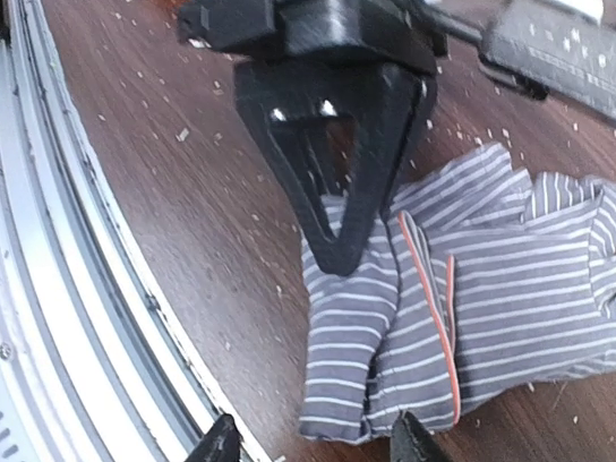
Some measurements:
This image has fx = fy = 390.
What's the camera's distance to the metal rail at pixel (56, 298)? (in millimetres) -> Depth: 181mm.
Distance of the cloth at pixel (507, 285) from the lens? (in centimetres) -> It's roughly 14.7cm from the lens.
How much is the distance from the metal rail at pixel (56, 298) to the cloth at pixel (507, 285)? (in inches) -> The distance is about 9.0in.
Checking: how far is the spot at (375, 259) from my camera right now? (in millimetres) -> The depth is 146mm.
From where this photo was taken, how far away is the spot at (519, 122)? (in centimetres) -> Its depth is about 19.5cm.
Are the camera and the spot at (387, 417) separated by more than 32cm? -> nope
